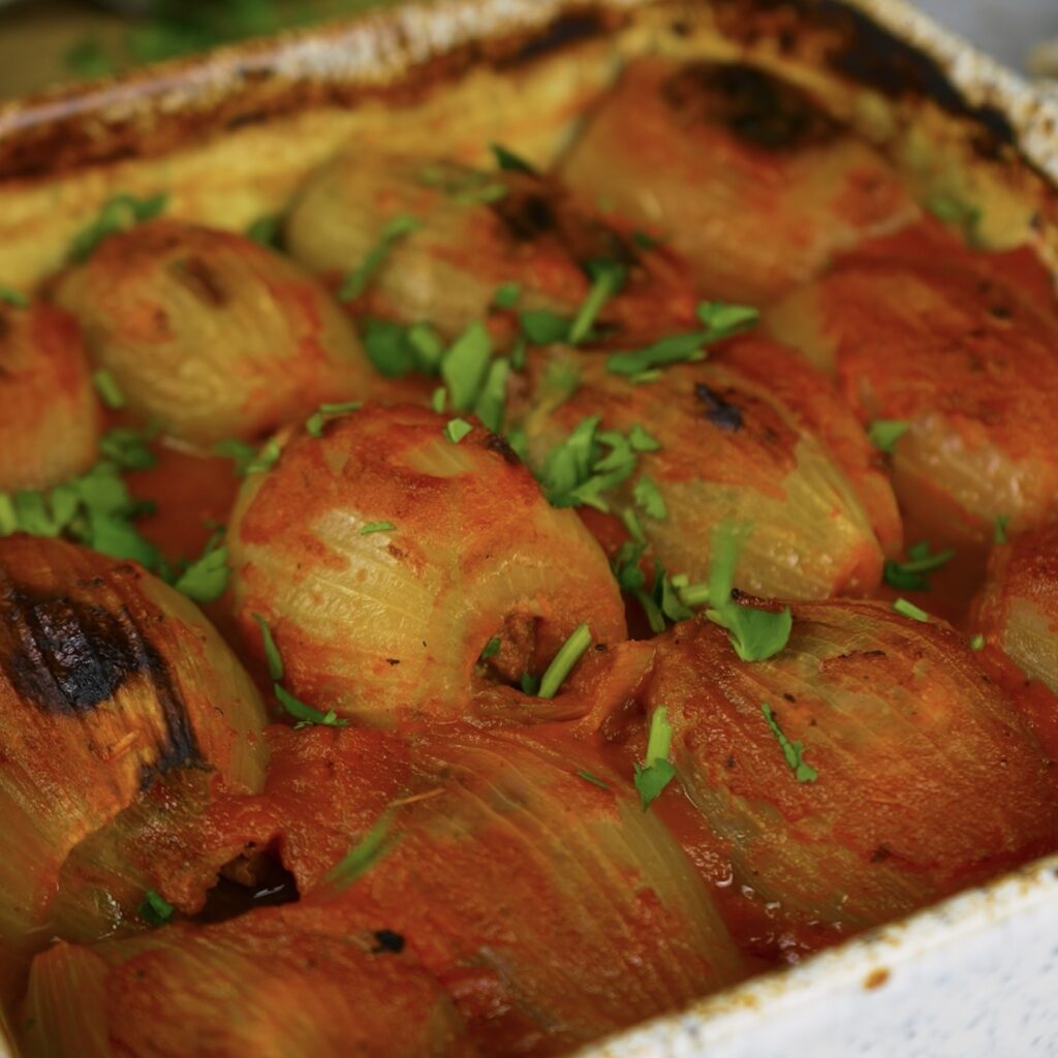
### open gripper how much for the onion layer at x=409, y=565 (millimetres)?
45 mm.

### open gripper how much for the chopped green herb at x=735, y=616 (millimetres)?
11 mm.

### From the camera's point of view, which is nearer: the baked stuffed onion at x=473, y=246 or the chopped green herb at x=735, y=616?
The chopped green herb.

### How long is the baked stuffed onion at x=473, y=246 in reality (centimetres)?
7.1 cm.

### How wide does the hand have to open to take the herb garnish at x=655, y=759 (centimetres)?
0.5 cm.

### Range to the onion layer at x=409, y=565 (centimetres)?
29.5 cm.

